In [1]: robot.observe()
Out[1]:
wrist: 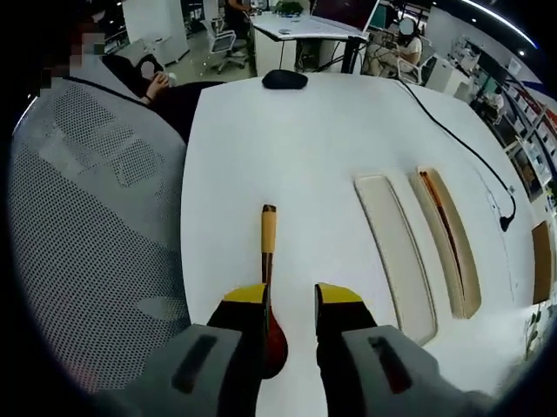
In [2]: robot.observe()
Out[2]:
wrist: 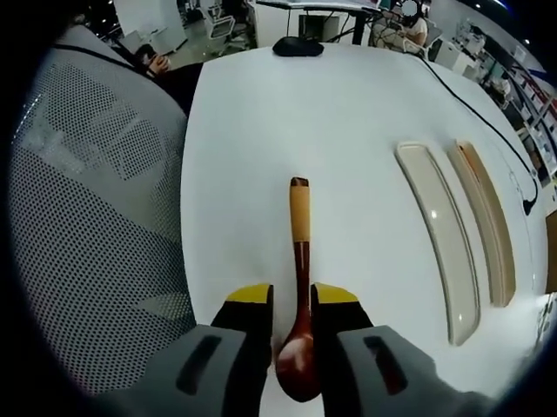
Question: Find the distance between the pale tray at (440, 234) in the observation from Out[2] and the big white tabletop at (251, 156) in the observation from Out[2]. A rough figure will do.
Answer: about 202 mm

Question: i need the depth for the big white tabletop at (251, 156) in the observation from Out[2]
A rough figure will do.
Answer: about 172 mm

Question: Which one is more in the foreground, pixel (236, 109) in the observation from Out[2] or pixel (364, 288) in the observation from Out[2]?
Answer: pixel (364, 288) in the observation from Out[2]

